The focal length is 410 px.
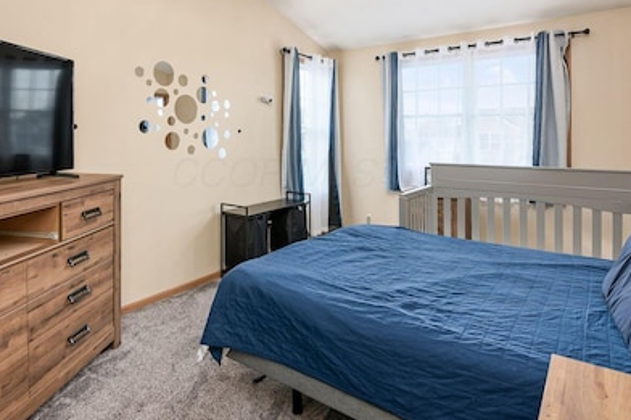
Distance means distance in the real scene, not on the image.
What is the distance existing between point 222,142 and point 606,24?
11.8 ft

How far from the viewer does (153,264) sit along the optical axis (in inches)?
123

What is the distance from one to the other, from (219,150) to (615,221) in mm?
3000

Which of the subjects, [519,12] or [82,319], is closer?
[82,319]

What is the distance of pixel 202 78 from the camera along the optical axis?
3379 mm

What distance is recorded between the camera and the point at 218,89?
356cm

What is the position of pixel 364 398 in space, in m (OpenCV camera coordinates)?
(0.16, 0.65, 1.56)

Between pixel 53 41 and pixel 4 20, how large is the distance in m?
0.29

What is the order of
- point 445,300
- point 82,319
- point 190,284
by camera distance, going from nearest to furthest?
point 445,300
point 82,319
point 190,284

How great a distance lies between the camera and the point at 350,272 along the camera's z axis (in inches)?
78.7

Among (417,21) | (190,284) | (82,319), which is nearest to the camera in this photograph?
(82,319)

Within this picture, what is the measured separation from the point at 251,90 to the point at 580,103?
10.1ft

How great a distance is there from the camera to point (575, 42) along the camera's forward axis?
158 inches

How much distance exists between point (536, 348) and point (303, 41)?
4.25m

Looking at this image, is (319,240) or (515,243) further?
(515,243)

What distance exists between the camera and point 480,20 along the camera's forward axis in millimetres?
4145

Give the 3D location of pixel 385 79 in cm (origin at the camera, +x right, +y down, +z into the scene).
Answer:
(79, -154, 480)

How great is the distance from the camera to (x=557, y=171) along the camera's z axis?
324cm

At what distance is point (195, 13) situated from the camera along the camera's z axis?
3259 millimetres

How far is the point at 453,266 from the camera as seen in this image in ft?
7.04

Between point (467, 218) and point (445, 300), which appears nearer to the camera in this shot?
point (445, 300)

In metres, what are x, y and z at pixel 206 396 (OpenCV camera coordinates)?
(-0.55, 0.90, 2.08)

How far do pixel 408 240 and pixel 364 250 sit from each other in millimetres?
348
